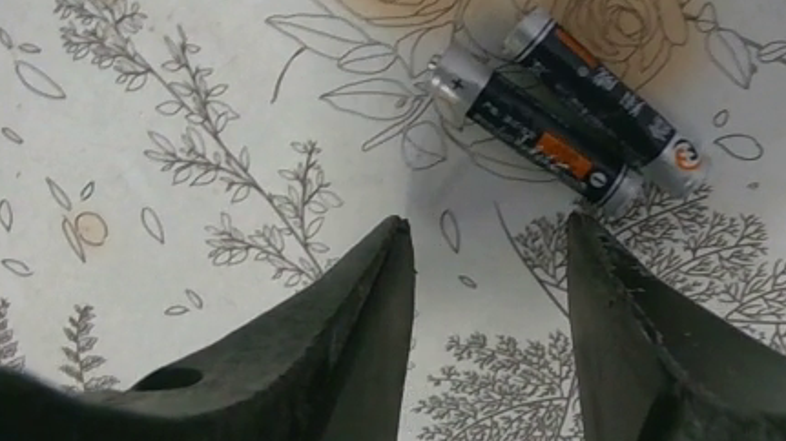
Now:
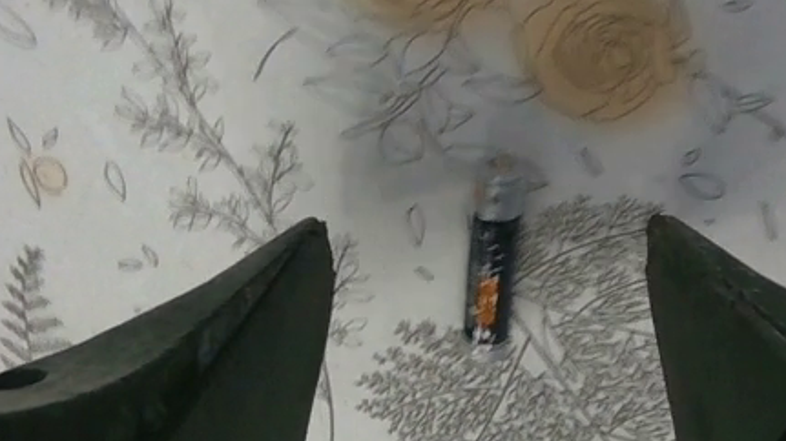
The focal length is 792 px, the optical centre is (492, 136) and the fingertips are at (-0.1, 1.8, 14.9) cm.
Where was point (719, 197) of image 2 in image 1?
[759, 157]
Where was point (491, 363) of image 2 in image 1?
[550, 371]
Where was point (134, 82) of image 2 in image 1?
[158, 124]
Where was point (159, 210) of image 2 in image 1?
[197, 250]
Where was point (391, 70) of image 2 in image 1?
[402, 72]
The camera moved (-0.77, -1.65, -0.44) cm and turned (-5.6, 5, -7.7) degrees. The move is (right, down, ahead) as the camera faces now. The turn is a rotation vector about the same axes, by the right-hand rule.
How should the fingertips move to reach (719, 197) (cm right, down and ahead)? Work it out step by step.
Same point in image 1: (759, 157)
Lens distortion: small
With the camera's turn undone = (759, 157) rotated by (5.6, -5, 7.7) degrees = (684, 110)
Disparity in y = 110 − 197 = -87 px
Pixels from centre = 110 − 136 = -26 px
Depth = (focal length × move down − pixels from centre × move ahead) ÷ disparity = (792 × (-1.65) − (-26) × (-0.44)) ÷ (-87) = (-1306.8 − 11.44) ÷ (-87) = -1318.24 ÷ (-87) = 15.2 cm
Right of the camera = (x − centre x) × depth ÷ focal length = (719 − 492) × 15.2 ÷ 792 = 4.4 cm
Down from the camera = (y − centre y) × depth ÷ focal length = (197 − 136) × 15.2 ÷ 792 = 1.2 cm
From the fingertips = (right, down, depth) − fingertips = (4.4, 1.2, 15.2) − (-0.1, 1.8, 14.9) = (4.5, -0.6, 0.3) cm
Would the fingertips close on that exact spot? maybe
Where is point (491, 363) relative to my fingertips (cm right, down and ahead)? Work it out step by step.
Same point in image 1: (550, 371)
Lens distortion: small
With the camera's turn undone = (550, 371) rotated by (5.6, -5, 7.7) degrees = (454, 290)
Disparity in y = 290 − 363 = -73 px
Pixels from centre = 290 − 136 = 154 px
Depth = (focal length × move down − pixels from centre × move ahead) ÷ disparity = (792 × (-1.65) − 154 × (-0.44)) ÷ (-73) = (-1306.8 − (-67.76)) ÷ (-73) = -1239.04 ÷ (-73) = 17.0 cm
Right of the camera = (x − centre x) × depth ÷ focal length = (491 − 492) × 17.0 ÷ 792 = 0.0 cm
Down from the camera = (y − centre y) × depth ÷ focal length = (363 − 136) × 17.0 ÷ 792 = 4.9 cm
From the fingertips = (right, down, depth) − fingertips = (0.0, 4.9, 17.0) − (-0.1, 1.8, 14.9) = (0.1, 3.1, 2.1) cm
Would the fingertips close on that exact spot? no
